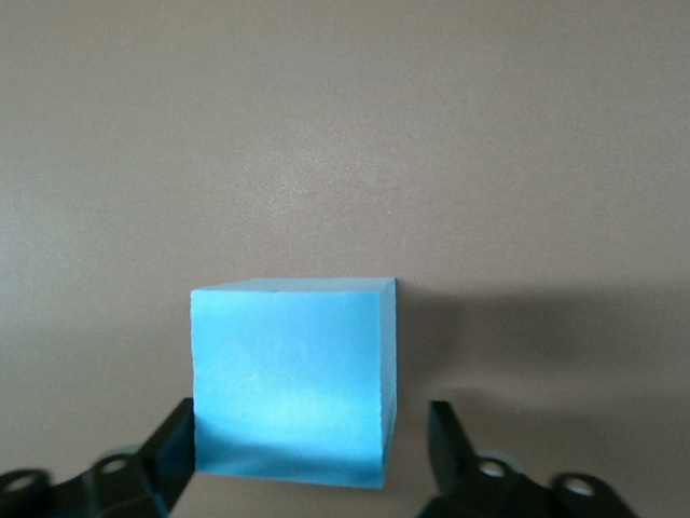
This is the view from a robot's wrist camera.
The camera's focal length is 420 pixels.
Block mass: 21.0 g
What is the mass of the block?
21.0 g
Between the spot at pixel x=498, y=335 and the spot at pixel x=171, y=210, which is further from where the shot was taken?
spot at pixel x=171, y=210
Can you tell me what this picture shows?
A light blue block sits between the two black fingers of a gripper, against a plain greyish-beige surface with shadows to the right.
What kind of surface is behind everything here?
A plain greyish-beige surface
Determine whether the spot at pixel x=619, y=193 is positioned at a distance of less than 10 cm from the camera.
no
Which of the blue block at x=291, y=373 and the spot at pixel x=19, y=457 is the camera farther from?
spot at pixel x=19, y=457
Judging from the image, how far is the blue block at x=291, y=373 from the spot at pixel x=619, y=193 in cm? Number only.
14.4
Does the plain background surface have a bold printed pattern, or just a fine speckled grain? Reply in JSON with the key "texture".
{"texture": "fine speckled grain"}
